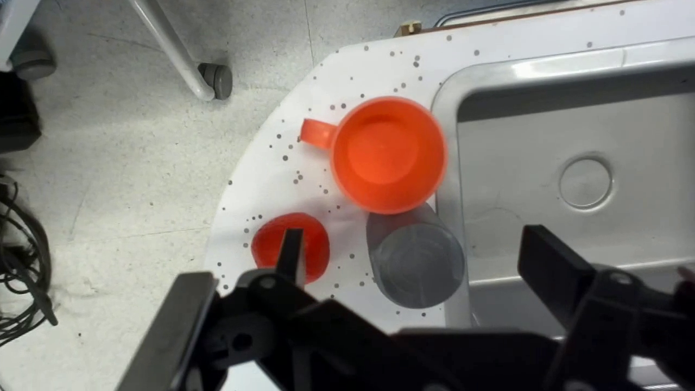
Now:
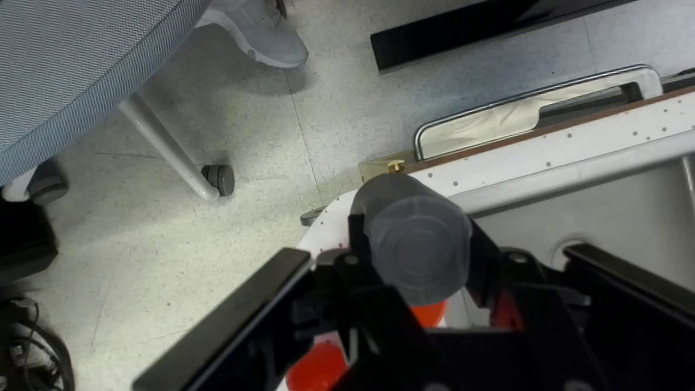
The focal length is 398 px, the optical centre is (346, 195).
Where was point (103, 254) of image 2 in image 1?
[88, 144]
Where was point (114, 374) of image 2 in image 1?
[91, 265]
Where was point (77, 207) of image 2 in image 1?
[64, 89]
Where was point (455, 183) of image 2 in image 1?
[476, 52]
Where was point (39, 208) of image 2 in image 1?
[24, 83]
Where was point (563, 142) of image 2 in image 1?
[613, 20]
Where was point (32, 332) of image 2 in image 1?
[9, 211]
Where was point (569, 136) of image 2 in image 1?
[621, 13]
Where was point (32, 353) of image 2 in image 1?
[10, 233]
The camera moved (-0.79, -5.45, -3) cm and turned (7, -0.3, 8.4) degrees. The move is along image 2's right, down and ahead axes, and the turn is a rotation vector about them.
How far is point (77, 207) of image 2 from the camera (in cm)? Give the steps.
In image 1: (64, 89)
Lens distortion: small
Without the rotation = (64, 89) rotated by (-7, 0.3, -8.4) degrees = (64, 181)
Shift in y = 181 - 207 = -26 px
Pixels from centre = 181 - 195 = -14 px
Depth = (focal length * move down - pixels from centre * move ahead) / shift = (398 * (-5.45) - (-14) * (-3)) / (-26) = (-2169.1 - 42) / (-26) = -2211.1 / (-26) = 85.0 cm
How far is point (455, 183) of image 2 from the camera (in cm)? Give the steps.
In image 1: (476, 52)
Lens distortion: small
Without the rotation = (476, 52) rotated by (-7, 0.3, -8.4) degrees = (455, 88)
Shift in y = 88 - 183 = -95 px
Pixels from centre = 88 - 195 = -107 px
Depth = (focal length * move down - pixels from centre * move ahead) / shift = (398 * (-5.45) - (-107) * (-3)) / (-95) = (-2169.1 - 321) / (-95) = -2490.1 / (-95) = 26.2 cm
